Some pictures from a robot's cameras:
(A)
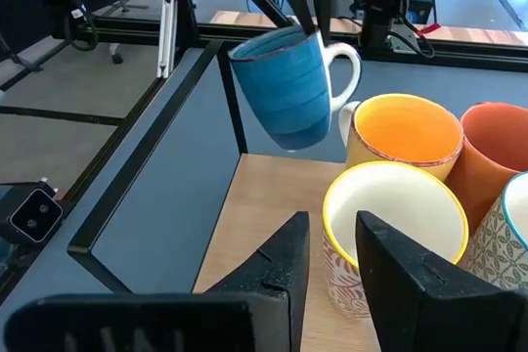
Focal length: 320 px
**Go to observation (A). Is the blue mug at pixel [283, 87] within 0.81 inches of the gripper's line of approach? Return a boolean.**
False

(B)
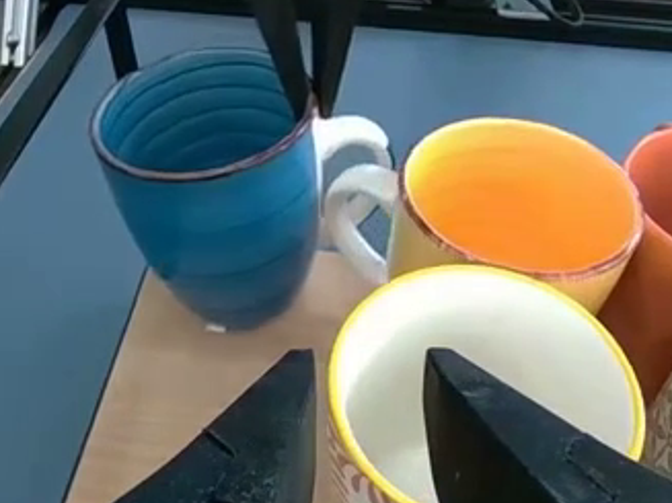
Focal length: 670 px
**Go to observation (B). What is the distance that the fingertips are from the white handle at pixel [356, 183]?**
Roughly 6.9 inches

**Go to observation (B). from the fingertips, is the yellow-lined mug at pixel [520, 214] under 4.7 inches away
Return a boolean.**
False

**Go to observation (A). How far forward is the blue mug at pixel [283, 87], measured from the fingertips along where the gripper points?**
Roughly 7.3 inches

